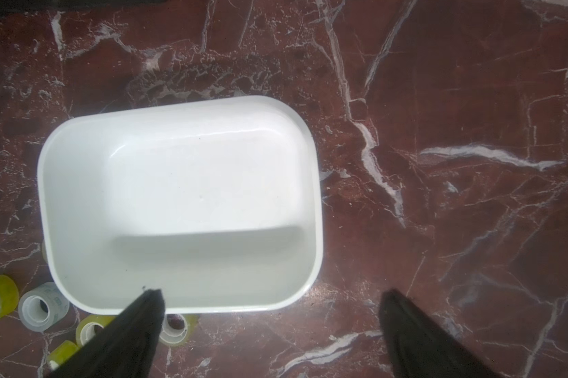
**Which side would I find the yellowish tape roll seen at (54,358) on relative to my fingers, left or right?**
Relative to the gripper, the yellowish tape roll seen at (54,358) is on the left.

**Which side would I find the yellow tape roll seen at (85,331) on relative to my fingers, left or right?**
Relative to the gripper, the yellow tape roll seen at (85,331) is on the left.

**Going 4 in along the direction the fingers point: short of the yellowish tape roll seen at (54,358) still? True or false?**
false

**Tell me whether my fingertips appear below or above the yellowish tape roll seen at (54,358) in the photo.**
The fingertips appear above the yellowish tape roll seen at (54,358) in the photo.

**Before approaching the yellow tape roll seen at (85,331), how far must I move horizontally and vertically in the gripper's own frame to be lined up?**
The alignment correction needed for the yellow tape roll seen at (85,331) in the gripper's frame is 215 mm to the left and 188 mm down.

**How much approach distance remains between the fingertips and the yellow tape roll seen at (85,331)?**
Counting only the direction the gripper points, the yellow tape roll seen at (85,331) is ahead of the jaw tips by 96 mm.

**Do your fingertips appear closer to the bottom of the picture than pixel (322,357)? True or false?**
False.

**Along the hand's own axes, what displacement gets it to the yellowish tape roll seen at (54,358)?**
Measured from the fingertips in gripper coordinates, the yellowish tape roll seen at (54,358) lies 244 mm to the left, 205 mm down and 78 mm forward.

